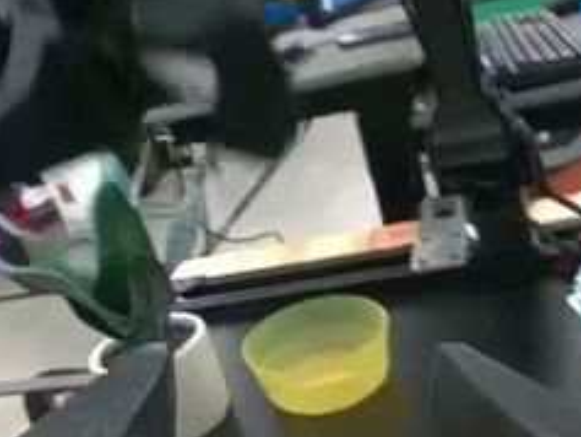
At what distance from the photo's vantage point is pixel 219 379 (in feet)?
2.177

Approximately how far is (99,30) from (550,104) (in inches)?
38.70

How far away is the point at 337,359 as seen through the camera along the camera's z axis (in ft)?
2.106

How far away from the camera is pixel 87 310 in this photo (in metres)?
0.601

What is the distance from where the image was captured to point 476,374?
0.094 m

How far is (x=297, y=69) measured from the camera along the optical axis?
4.390 feet

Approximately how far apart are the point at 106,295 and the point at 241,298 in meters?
0.287

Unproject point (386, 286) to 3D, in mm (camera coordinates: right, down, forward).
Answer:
(93, 68, 803)

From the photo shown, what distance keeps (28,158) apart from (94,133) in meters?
0.025

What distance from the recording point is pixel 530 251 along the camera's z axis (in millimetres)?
768

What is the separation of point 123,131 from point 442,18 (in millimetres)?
415

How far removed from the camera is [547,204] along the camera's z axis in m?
0.841

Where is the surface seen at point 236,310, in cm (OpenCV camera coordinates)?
(-6.0, 9.9, 84.8)

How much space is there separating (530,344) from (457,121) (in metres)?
0.194

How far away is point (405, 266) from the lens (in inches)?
32.29

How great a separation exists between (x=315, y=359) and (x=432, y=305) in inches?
5.89

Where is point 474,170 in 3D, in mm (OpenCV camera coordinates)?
(160, -42, 714)

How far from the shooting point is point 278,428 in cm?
61.9
